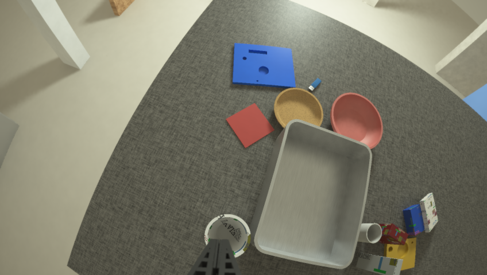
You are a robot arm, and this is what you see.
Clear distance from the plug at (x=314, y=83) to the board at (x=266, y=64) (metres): 0.036
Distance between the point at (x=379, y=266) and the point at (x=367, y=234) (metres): 0.092
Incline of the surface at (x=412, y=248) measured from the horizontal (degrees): 0
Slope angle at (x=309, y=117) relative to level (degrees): 0
